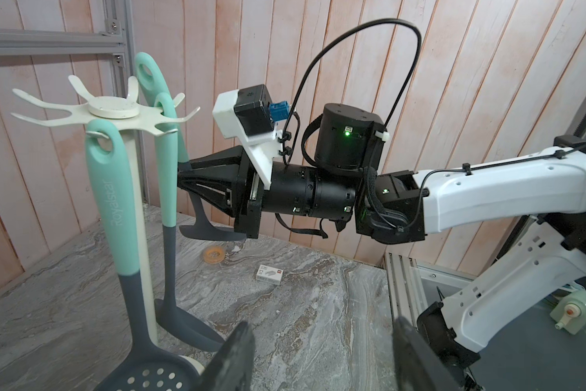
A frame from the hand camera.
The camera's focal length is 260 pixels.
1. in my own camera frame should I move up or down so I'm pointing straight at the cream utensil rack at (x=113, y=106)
up
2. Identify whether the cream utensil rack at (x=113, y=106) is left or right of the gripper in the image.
left
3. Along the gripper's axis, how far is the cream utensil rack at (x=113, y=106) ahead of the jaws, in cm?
11.3
